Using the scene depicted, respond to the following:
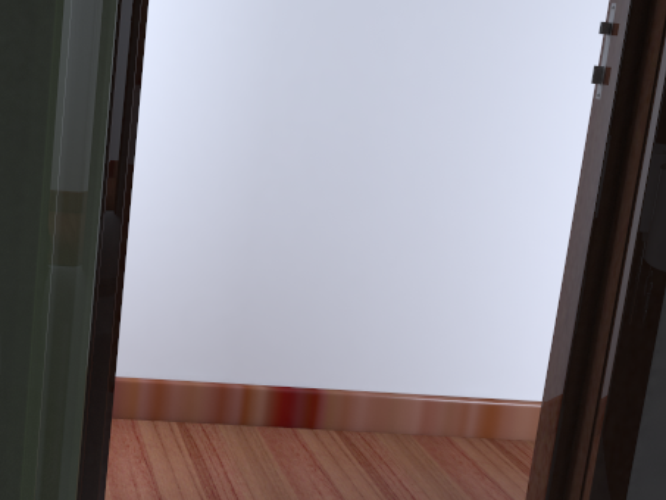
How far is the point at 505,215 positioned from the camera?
3548 mm

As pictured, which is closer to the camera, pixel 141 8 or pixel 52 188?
pixel 52 188

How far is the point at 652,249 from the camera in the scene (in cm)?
190

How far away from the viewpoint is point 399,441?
3.50 meters

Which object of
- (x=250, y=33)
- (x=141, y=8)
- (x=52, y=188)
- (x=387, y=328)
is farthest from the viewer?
(x=387, y=328)

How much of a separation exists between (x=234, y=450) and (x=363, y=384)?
47 centimetres

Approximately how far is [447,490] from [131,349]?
89 centimetres

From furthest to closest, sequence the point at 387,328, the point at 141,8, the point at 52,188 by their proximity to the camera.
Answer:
1. the point at 387,328
2. the point at 141,8
3. the point at 52,188

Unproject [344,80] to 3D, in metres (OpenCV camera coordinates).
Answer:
(0.03, -0.43, 3.38)

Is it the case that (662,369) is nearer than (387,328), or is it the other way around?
(662,369)

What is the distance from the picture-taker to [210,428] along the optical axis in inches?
134

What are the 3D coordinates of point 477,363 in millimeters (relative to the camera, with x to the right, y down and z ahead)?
(391, 314, 3610)

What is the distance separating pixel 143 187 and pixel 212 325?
1.34 feet

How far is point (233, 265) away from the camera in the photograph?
11.1ft

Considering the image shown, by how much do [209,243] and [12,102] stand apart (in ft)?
8.02

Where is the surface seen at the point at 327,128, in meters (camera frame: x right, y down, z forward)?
(-0.02, -0.31, 3.39)

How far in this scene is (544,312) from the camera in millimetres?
3629

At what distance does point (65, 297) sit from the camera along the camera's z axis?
0.96 metres

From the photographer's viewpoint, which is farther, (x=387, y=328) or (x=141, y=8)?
(x=387, y=328)

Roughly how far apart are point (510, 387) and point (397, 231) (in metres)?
0.56

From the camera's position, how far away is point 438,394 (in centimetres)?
360

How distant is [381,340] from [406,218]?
335 millimetres

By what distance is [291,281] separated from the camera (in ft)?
11.3
